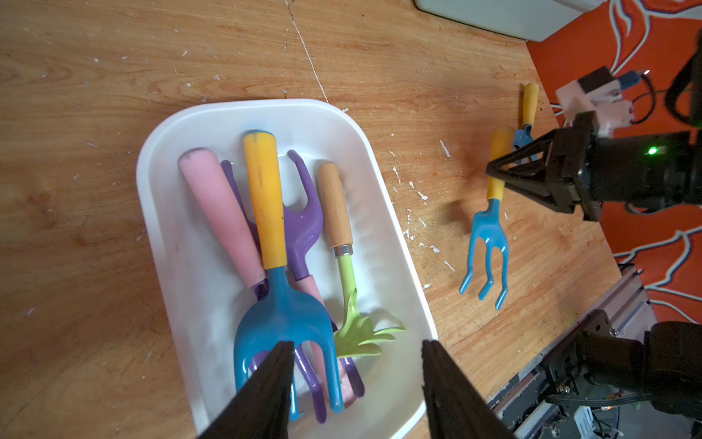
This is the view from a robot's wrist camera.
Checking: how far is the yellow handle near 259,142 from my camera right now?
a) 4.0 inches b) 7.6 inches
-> b
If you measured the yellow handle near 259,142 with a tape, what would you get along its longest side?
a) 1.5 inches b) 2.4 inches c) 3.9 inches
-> c
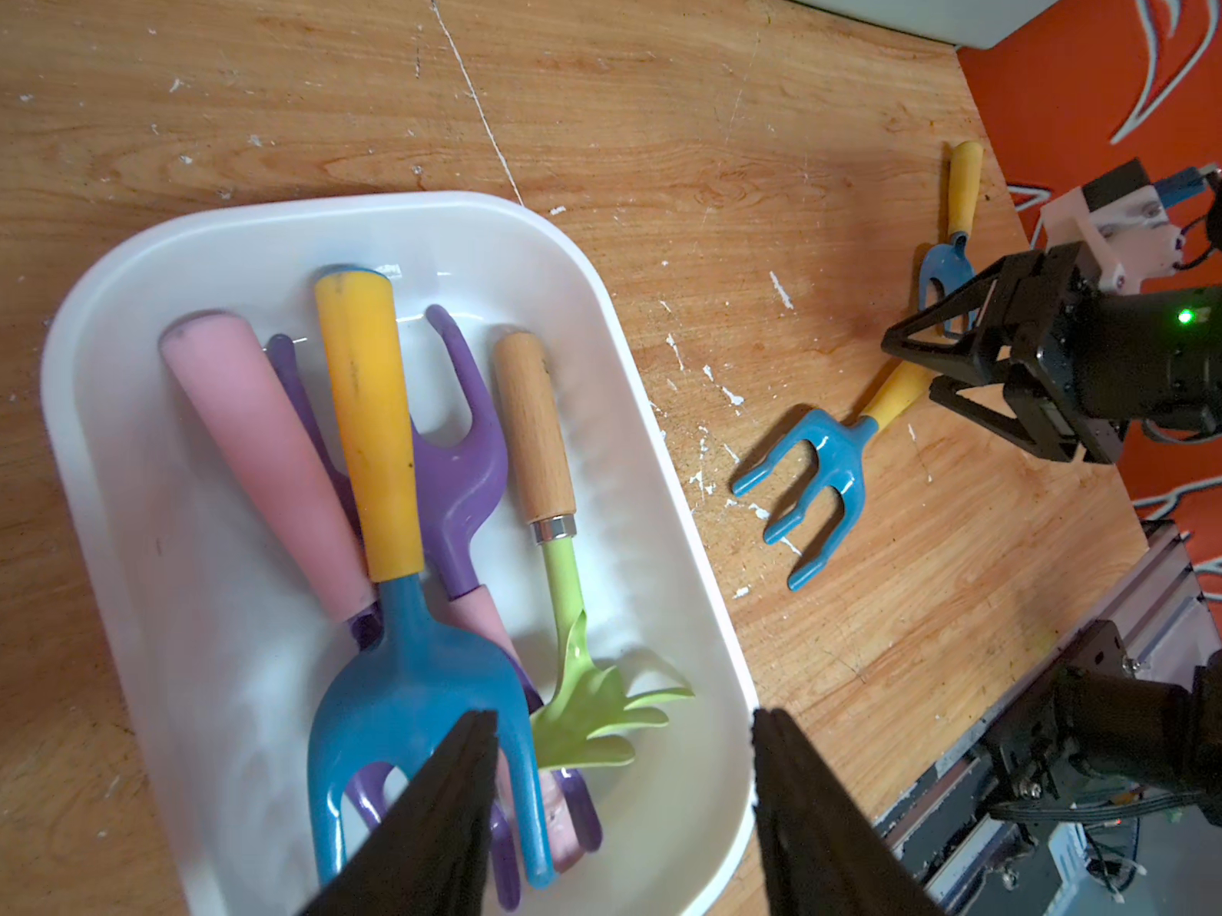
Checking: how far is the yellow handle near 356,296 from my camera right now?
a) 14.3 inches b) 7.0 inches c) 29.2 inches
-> b
